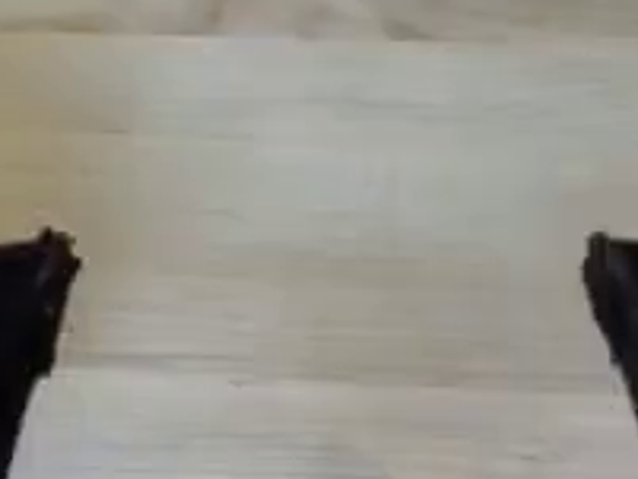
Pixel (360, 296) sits 0.385 m from the camera.
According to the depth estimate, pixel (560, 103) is 0.415 m from the camera.
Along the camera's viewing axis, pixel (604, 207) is 0.393 m out.
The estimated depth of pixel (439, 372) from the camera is 0.371 m.
